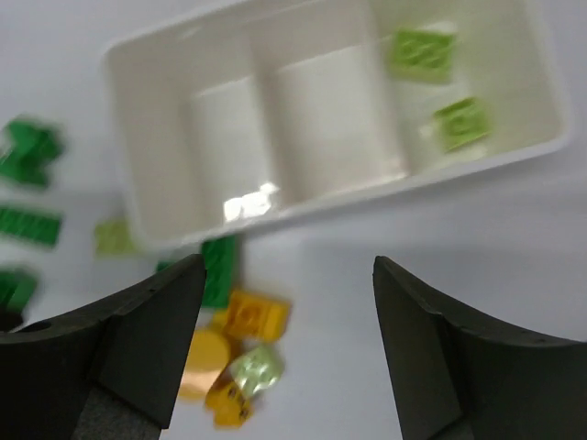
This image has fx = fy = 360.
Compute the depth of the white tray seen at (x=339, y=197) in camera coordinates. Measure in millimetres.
213 mm

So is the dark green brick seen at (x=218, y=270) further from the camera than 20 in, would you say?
No

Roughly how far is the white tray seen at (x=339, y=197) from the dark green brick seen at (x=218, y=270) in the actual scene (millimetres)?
133 mm

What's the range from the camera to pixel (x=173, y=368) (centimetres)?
11.5 cm

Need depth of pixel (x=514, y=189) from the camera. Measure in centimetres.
28.7 cm

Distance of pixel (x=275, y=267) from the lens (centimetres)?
31.1 cm

